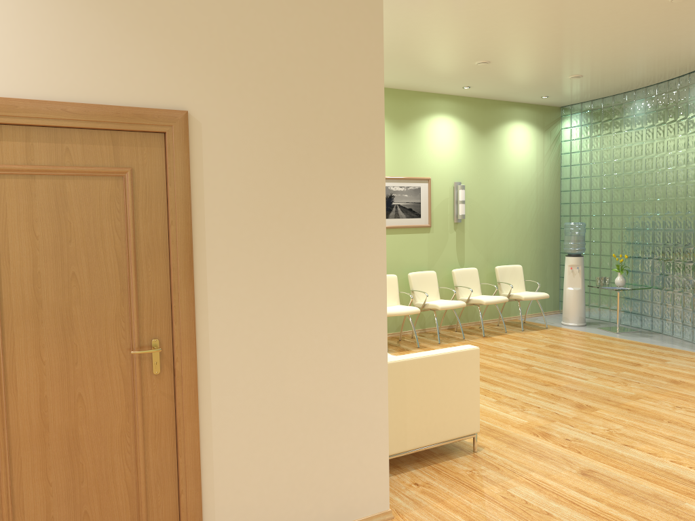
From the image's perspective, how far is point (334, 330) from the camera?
3057mm

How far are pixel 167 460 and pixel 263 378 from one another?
55 cm

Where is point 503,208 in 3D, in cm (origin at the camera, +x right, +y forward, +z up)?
(237, 917, 79)

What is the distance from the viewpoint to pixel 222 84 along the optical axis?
2.69 meters

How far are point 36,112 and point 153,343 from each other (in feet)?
3.41

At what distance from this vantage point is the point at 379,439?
323 cm

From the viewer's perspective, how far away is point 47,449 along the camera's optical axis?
243 cm

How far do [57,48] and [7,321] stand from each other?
1.08 meters

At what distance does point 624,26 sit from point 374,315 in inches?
163

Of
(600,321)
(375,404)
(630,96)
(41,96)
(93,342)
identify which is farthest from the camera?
(600,321)

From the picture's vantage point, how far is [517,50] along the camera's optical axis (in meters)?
6.28

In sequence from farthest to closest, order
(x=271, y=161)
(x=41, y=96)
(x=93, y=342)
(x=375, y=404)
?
(x=375, y=404), (x=271, y=161), (x=93, y=342), (x=41, y=96)

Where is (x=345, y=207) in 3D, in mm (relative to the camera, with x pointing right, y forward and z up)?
(-9, 3050, 270)

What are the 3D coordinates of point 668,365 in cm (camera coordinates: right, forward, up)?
(344, 646, -113)

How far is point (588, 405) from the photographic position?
203 inches

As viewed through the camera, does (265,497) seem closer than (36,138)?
No

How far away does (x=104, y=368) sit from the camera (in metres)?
2.52

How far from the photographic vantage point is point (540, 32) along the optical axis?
568 centimetres

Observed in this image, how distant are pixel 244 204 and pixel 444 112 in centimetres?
629

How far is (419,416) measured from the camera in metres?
3.90

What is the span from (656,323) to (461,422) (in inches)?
211

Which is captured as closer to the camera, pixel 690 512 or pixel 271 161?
pixel 271 161

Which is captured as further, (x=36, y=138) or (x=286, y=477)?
(x=286, y=477)
